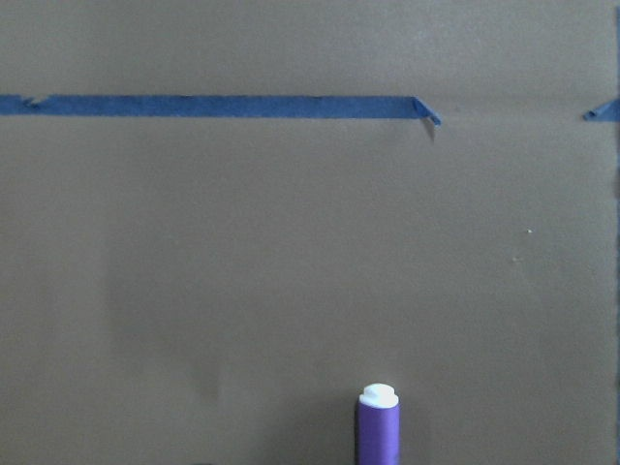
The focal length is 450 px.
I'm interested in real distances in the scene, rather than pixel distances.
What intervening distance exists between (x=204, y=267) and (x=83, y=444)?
0.308 ft

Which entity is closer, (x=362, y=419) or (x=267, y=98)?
(x=362, y=419)

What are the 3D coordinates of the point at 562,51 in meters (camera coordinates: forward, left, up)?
(0.193, -0.108, 0.077)

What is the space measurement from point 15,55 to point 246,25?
0.112 meters

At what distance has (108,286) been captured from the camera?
201 mm

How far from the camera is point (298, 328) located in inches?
7.62

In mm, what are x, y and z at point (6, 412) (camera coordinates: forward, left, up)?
(200, 137, -81)

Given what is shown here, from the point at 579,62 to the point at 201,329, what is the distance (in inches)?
7.90

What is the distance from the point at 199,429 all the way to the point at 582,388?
161mm

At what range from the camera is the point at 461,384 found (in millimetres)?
187

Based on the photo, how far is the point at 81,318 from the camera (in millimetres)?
201

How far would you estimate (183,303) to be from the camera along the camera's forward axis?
7.79 inches

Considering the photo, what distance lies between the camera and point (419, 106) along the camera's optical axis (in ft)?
0.643

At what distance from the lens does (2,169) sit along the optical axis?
208mm

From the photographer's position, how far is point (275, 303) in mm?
195

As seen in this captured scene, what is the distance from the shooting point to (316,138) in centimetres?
19.8

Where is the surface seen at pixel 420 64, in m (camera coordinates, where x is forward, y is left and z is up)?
(0.197, -0.048, 0.073)

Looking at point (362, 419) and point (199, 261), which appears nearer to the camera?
point (362, 419)

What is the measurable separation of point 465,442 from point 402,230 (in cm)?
9.2

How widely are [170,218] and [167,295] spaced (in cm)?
3.5
